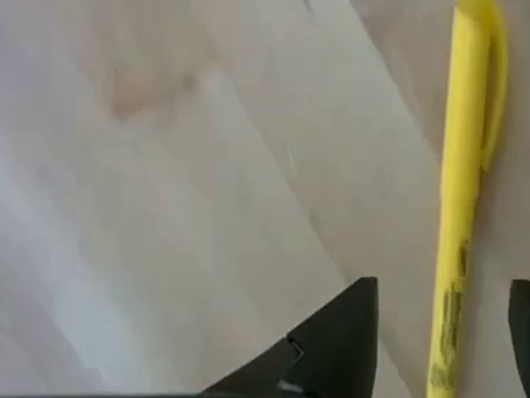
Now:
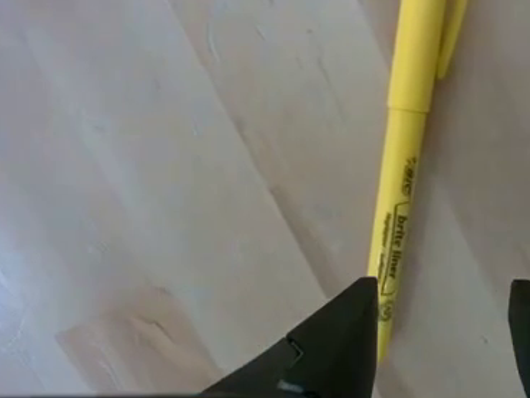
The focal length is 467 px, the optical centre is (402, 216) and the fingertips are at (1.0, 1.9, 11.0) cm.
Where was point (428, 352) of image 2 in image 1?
out of view
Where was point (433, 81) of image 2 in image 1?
[478, 171]
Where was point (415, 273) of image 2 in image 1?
[473, 343]
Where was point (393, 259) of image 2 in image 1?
[453, 330]
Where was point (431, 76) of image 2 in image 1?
[477, 167]
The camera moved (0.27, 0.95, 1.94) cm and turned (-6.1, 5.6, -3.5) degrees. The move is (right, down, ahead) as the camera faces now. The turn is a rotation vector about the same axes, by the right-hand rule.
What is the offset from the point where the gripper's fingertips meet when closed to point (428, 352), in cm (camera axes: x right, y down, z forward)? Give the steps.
Match in image 1: out of view, so can't triangulate
Estimated depth ≈ 16.3 cm
Right of the camera = (x − centre x) × depth ÷ focal length = (428 − 402) × 16.3 ÷ 467 = 0.9 cm
Down from the camera = (y − centre y) × depth ÷ focal length = (352 − 216) × 16.3 ÷ 467 = 4.7 cm
From the fingertips = (right, down, depth) − fingertips = (0.9, 4.7, 16.3) − (1.0, 1.9, 11.0) = (-0.1, 2.8, 5.3) cm
If I closed now, would that point be between the fingertips? no
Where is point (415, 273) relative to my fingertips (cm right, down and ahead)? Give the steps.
Match in image 1: (473, 343)
Lens distortion: small
Without the rotation = (473, 343) rotated by (6.1, -5.6, 3.5) degrees = (420, 293)
Parallax in y = 293 − 273 = 20 px
Pixels from centre = 293 − 216 = 77 px
Depth = (focal length × move down − pixels from centre × move ahead) ÷ parallax = (467 × 0.95 − 77 × 1.94) ÷ 20 = (443.65 − 149.38) ÷ 20 = 294.27 ÷ 20 = 14.7 cm
Right of the camera = (x − centre x) × depth ÷ focal length = (415 − 402) × 14.7 ÷ 467 = 0.4 cm
Down from the camera = (y − centre y) × depth ÷ focal length = (273 − 216) × 14.7 ÷ 467 = 1.8 cm
From the fingertips = (right, down, depth) − fingertips = (0.4, 1.8, 14.7) − (1.0, 1.9, 11.0) = (-0.6, -0.1, 3.7) cm
If I closed now, would that point be between the fingertips? no
